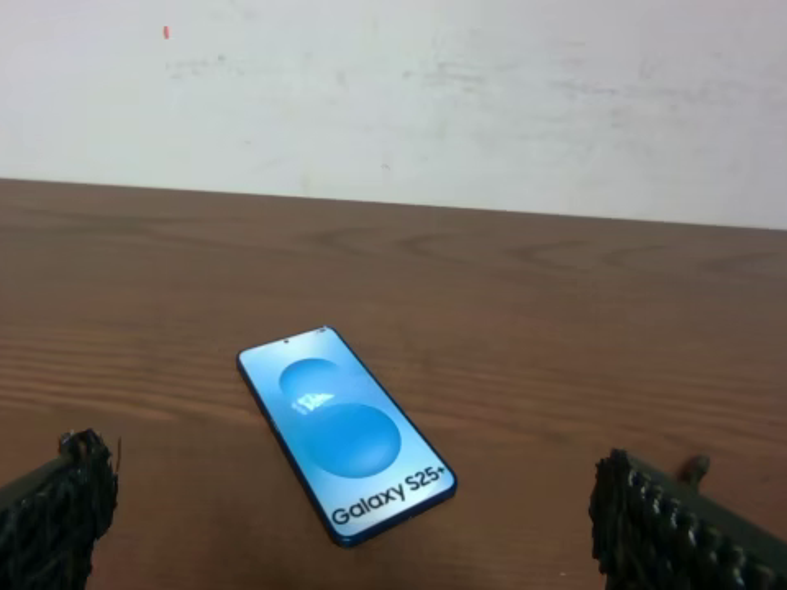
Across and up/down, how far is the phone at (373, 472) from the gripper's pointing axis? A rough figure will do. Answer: Shift 0.01 m to the right and 0.14 m down.
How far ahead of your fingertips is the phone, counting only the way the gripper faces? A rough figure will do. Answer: 0.15 m or so.
